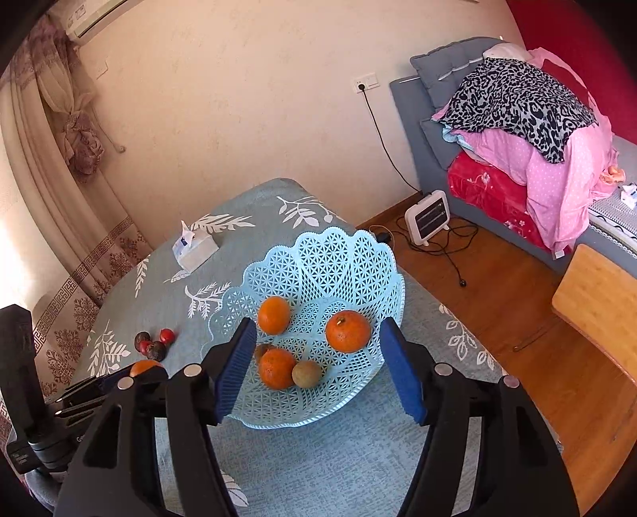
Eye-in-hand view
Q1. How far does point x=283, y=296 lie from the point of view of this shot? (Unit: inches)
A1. 11.7

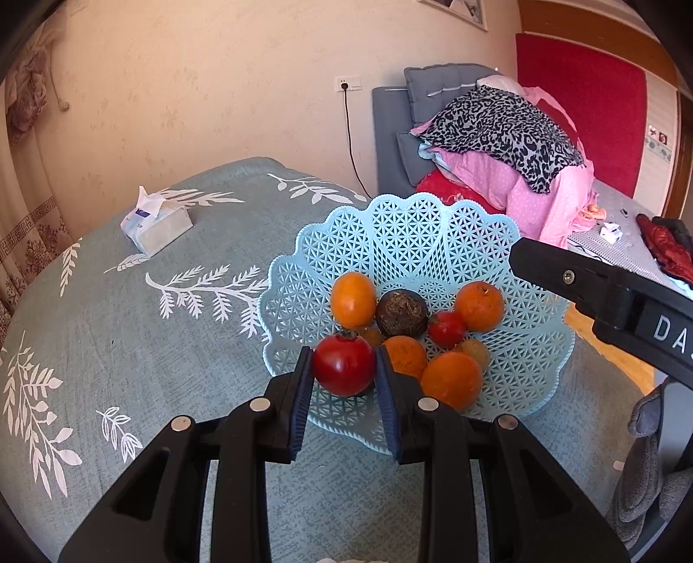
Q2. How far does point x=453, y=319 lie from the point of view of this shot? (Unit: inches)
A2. 6.7

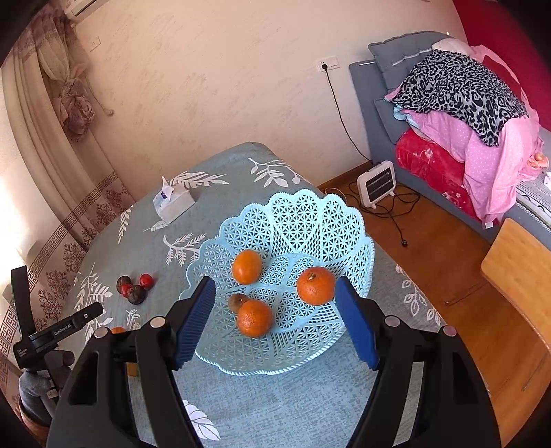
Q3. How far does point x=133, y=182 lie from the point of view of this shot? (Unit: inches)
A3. 43.9

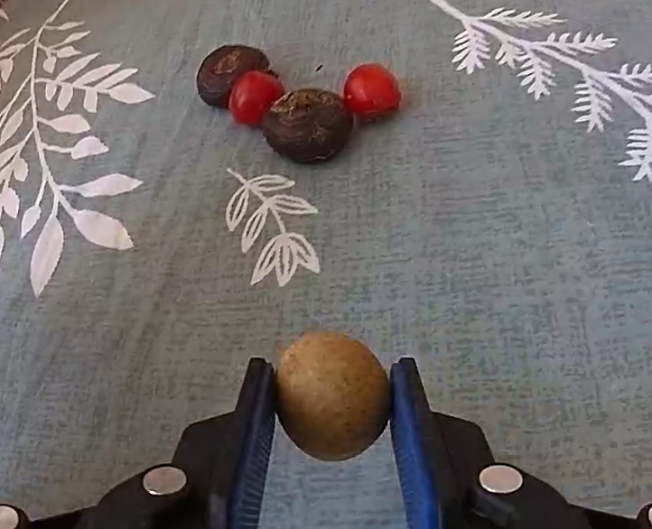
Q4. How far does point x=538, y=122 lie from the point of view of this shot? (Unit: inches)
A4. 9.2

